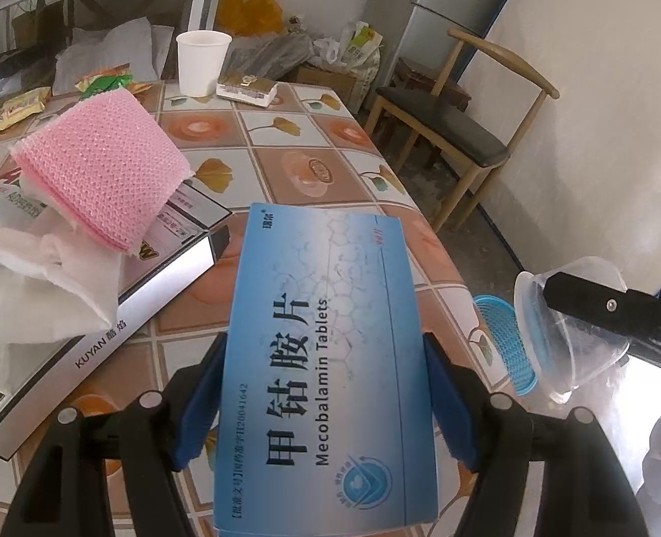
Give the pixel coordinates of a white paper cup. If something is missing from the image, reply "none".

(203,61)

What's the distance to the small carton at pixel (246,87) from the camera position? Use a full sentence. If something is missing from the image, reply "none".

The camera is separated from the small carton at pixel (246,87) by 351 mm.

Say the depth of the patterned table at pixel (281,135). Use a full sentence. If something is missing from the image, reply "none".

From where the picture was taken, the patterned table at pixel (281,135) is about 326 mm away.

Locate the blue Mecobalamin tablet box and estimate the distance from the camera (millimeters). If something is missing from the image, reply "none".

(321,367), 95 mm

